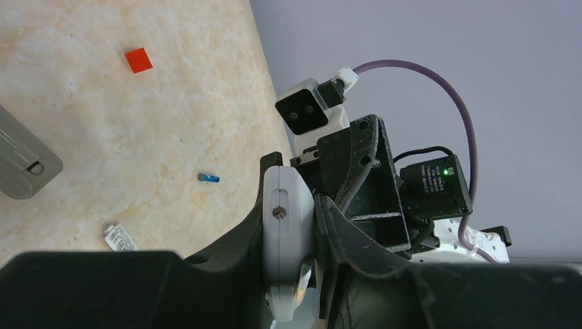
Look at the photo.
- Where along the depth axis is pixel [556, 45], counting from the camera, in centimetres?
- Depth: 59.4 centimetres.
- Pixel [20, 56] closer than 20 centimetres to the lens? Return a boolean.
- false
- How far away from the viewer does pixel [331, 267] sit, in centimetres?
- Pixel [331, 267] sits about 9.2 centimetres away.
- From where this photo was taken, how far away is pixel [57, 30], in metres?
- Estimated at 0.304 metres.
